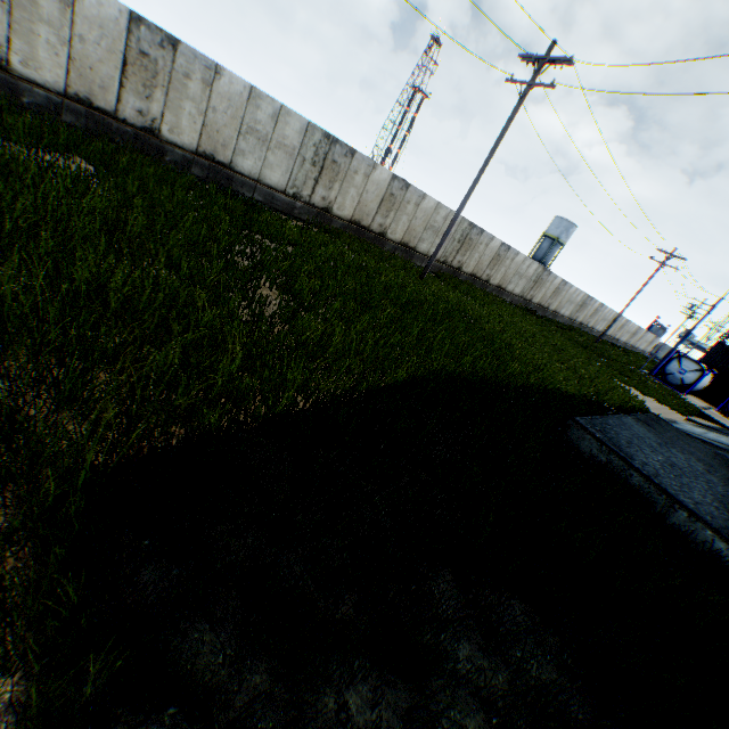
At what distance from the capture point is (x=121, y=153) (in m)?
10.3

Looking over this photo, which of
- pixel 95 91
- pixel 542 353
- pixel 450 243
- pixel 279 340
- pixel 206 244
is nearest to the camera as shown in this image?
pixel 279 340

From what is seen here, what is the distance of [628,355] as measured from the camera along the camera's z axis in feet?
138

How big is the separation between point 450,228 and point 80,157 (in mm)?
12927

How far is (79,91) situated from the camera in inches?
430

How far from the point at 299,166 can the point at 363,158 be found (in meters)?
3.19

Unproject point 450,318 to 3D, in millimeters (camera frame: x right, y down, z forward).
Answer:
(3054, -1638, 12945)

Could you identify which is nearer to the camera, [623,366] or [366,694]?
[366,694]

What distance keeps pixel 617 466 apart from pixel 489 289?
73.7 feet

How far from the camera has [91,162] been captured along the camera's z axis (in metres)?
9.23

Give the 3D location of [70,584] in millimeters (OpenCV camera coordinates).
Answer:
(-1616, 1209, 2000)

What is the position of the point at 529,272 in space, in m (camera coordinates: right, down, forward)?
(13.20, -7.35, 29.23)

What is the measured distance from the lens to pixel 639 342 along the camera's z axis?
5678 centimetres

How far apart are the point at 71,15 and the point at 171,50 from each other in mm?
2461

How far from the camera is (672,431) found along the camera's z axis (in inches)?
472

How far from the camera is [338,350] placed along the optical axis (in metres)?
5.73

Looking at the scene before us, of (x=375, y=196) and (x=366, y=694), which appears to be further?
(x=375, y=196)

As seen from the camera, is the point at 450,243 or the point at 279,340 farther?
the point at 450,243

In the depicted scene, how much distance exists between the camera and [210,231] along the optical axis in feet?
27.7

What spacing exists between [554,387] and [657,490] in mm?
4460

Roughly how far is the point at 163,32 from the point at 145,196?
736cm

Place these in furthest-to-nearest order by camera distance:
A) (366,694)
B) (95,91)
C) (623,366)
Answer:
(623,366)
(95,91)
(366,694)

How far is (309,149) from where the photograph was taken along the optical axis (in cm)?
1522
